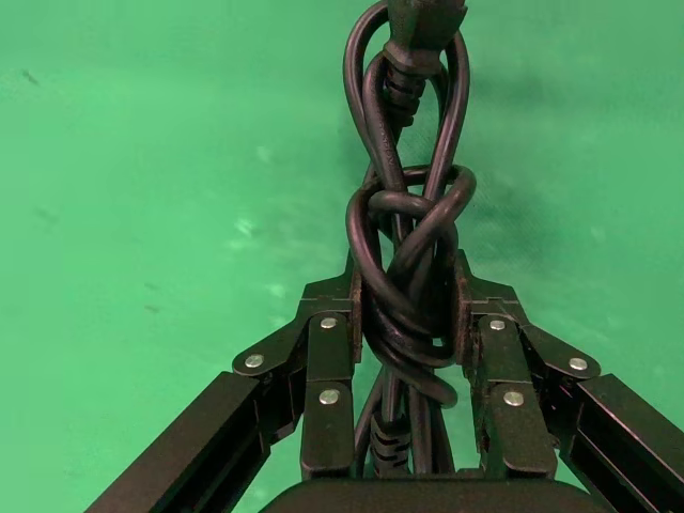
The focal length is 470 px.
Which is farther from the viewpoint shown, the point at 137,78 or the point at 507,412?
the point at 137,78

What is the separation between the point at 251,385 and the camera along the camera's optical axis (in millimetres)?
103

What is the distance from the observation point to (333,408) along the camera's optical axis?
0.092 meters

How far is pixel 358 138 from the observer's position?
0.193m

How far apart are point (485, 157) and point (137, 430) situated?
198mm

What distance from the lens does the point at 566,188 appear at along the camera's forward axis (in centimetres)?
18.1

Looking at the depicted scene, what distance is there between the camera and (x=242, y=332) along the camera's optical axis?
20.8 centimetres

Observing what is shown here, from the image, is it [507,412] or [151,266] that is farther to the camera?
[151,266]

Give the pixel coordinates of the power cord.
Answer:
(406, 267)

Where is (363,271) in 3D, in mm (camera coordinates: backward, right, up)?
(-141, 7, -5)

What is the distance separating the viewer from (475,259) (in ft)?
0.623

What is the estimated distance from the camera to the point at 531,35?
17.9cm

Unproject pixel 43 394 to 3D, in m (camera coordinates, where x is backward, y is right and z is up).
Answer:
(-0.228, -0.139, -0.065)

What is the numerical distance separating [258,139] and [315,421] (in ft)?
0.460

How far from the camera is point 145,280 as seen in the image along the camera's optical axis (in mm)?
214

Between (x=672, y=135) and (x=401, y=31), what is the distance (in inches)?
4.91

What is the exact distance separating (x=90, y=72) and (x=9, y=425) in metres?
0.169
